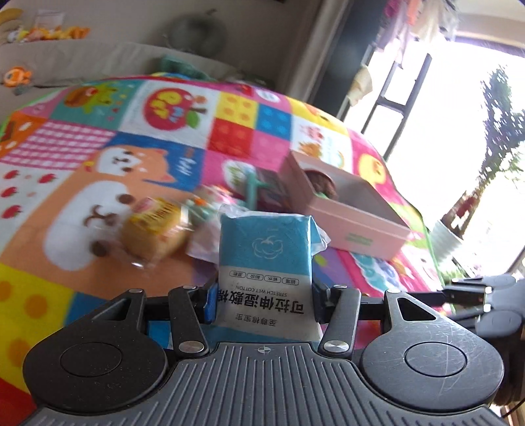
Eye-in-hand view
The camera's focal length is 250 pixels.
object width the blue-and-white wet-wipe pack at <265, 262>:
1.9 inches.
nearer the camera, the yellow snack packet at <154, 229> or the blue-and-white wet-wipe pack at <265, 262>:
The blue-and-white wet-wipe pack.
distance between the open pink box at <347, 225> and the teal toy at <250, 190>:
5.7 inches.
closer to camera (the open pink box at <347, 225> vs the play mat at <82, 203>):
The play mat.
